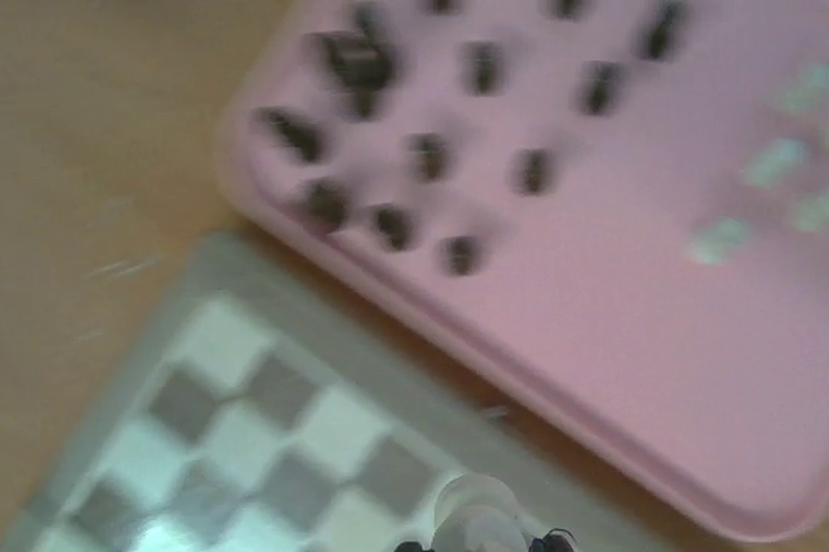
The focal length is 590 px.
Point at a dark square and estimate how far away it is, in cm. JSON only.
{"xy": [185, 407], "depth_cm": 25.2}
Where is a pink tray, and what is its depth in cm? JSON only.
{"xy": [743, 384], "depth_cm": 25.5}
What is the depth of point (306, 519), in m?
0.247
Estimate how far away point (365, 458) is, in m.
0.246
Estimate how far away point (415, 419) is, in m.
0.248
